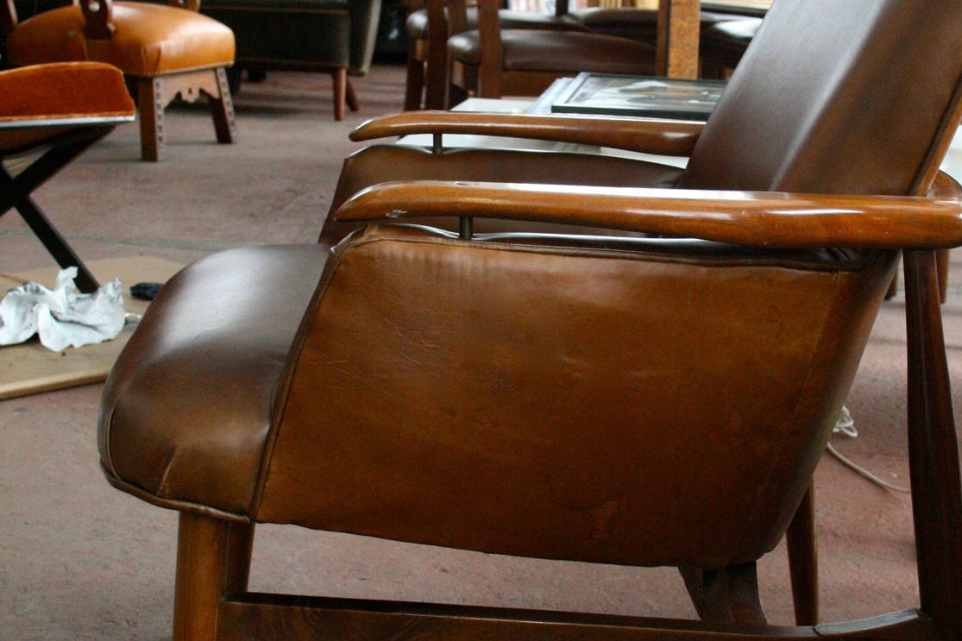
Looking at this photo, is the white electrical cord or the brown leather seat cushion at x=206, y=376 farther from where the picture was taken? The white electrical cord.
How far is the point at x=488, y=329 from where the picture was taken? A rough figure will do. Roughly 1.8 metres.
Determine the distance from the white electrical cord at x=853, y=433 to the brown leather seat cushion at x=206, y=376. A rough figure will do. Roughly 1.2 metres.
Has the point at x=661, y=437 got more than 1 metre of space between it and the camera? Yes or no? Yes.
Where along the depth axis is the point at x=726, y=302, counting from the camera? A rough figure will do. Roughly 1.8 metres.
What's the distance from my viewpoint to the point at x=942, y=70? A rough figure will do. Roughly 1.9 metres.
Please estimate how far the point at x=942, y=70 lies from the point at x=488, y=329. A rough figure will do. Roughly 0.5 metres.
